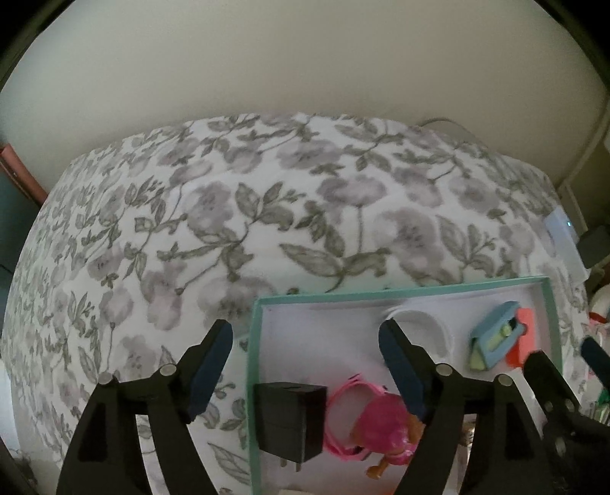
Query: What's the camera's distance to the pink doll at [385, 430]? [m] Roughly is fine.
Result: About 0.09 metres.
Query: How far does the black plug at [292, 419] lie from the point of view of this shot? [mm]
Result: About 115 millimetres.
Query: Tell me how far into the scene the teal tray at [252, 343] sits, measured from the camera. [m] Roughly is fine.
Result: About 0.15 metres.
